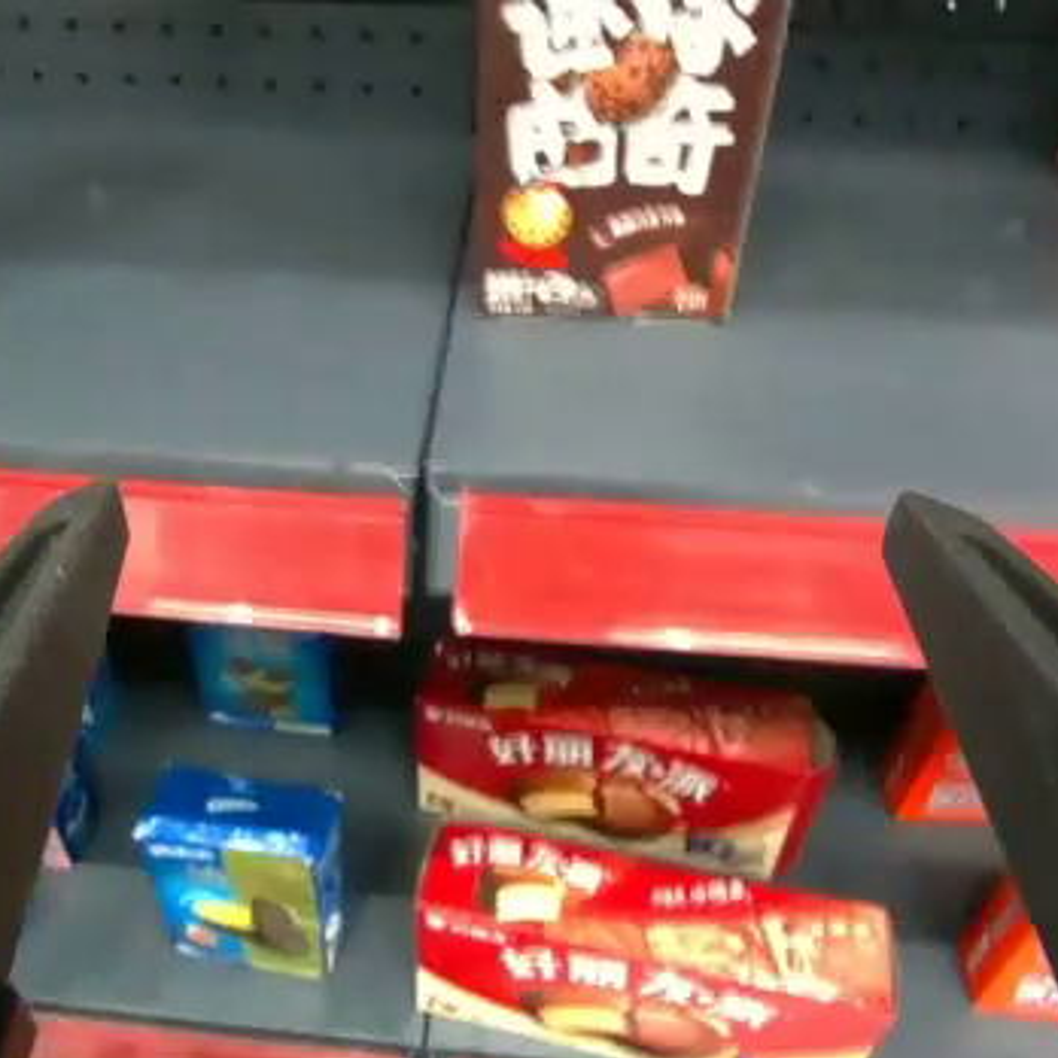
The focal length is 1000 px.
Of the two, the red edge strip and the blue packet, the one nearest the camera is the red edge strip.
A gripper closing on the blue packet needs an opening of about 0.104 m.
